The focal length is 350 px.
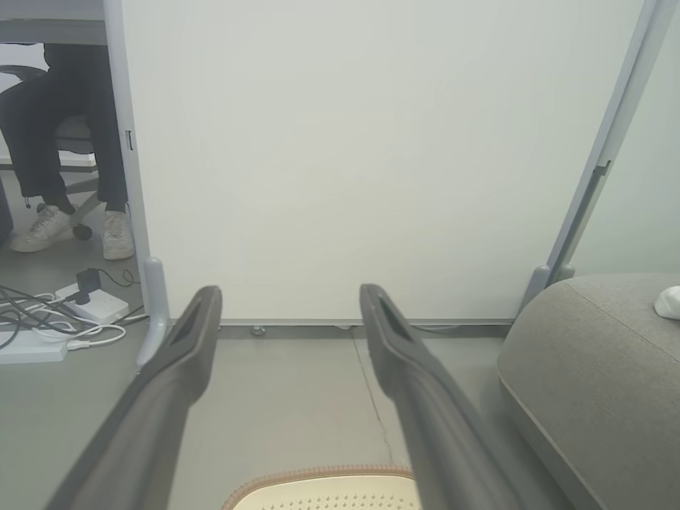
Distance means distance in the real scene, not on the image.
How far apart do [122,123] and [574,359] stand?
0.856 m

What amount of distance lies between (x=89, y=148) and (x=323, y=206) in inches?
40.55

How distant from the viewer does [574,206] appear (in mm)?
882

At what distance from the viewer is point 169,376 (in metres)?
0.071

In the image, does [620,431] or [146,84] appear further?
[146,84]

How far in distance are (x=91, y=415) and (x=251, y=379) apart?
1.088ft

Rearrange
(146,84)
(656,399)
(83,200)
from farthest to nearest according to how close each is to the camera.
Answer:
(83,200) > (146,84) > (656,399)

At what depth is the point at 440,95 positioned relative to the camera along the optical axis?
70.3 cm

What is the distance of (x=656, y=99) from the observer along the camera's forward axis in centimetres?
79.9

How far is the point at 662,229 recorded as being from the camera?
96.1cm

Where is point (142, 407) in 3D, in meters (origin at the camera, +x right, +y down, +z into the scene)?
(-0.039, 0.030, 0.062)

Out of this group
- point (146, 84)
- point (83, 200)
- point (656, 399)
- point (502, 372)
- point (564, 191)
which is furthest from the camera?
point (83, 200)

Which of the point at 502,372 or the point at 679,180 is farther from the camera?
the point at 679,180

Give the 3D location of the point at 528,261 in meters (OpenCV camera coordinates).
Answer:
(0.475, 0.016, 0.925)

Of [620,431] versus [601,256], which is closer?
[620,431]

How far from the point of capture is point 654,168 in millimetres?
874

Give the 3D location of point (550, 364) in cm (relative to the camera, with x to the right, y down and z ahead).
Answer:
(34.5, 18.0, 59.2)

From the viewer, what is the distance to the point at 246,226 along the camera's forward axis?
2.409ft

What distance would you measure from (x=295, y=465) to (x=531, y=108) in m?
0.837

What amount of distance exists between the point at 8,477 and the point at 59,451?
82mm

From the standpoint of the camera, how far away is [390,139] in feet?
2.363

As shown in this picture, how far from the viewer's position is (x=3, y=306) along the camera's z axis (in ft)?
2.814

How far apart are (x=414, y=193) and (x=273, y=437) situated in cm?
58.2
